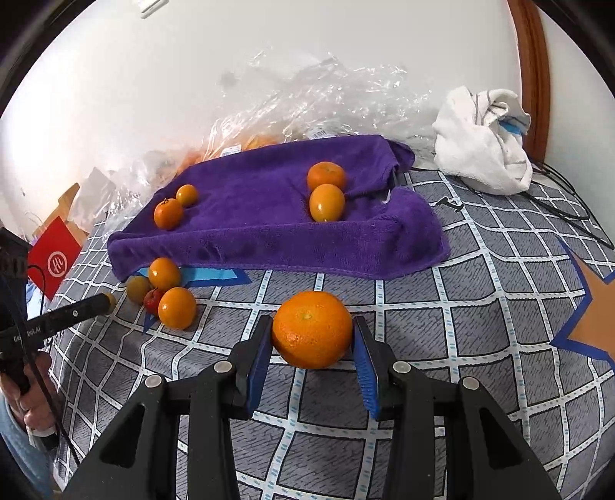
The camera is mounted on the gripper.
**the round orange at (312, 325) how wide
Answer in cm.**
3.7cm or so.

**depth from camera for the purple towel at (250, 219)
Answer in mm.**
241mm.

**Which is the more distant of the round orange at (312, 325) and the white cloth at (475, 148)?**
My answer is the white cloth.

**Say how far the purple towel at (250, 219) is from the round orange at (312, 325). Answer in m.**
0.170m

